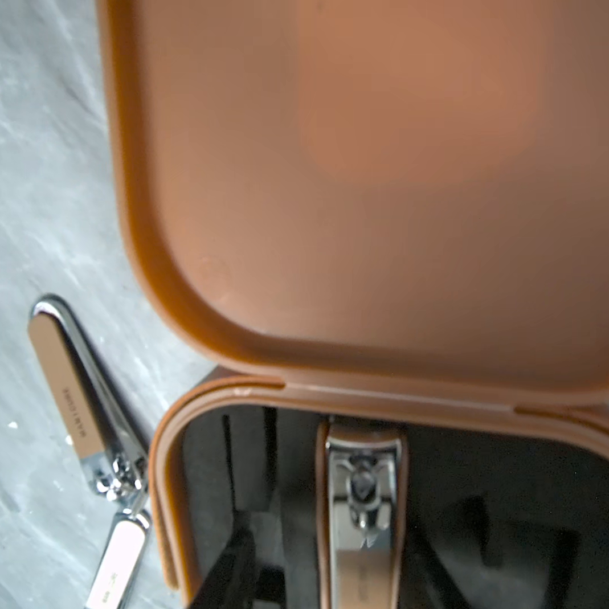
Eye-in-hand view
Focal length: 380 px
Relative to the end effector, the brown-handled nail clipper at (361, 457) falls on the right.
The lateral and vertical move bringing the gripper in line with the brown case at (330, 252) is 0.004 meters right and 0.068 meters up.
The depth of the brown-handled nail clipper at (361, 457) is 0.078 meters.
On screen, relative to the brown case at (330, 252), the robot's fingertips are lower.
